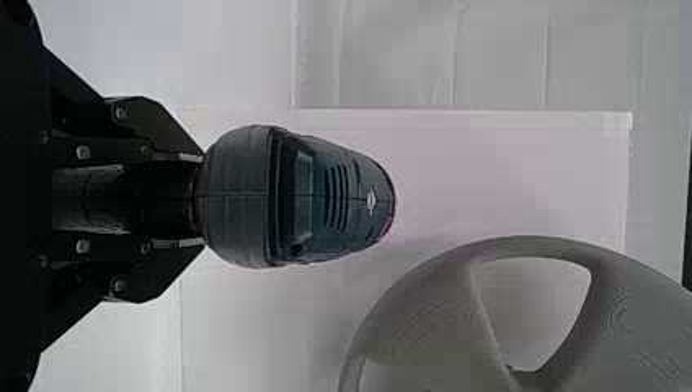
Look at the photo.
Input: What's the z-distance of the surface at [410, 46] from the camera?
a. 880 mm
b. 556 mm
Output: a. 880 mm
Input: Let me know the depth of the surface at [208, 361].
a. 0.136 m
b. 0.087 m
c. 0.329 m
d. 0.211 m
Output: c. 0.329 m
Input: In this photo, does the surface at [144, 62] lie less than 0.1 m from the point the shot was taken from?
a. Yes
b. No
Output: b. No
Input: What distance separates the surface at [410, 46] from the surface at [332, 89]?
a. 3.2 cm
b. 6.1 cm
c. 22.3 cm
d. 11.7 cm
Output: c. 22.3 cm
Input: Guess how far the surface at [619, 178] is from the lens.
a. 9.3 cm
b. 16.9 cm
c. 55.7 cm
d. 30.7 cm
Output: d. 30.7 cm
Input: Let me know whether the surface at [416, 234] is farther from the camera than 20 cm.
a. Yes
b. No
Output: a. Yes
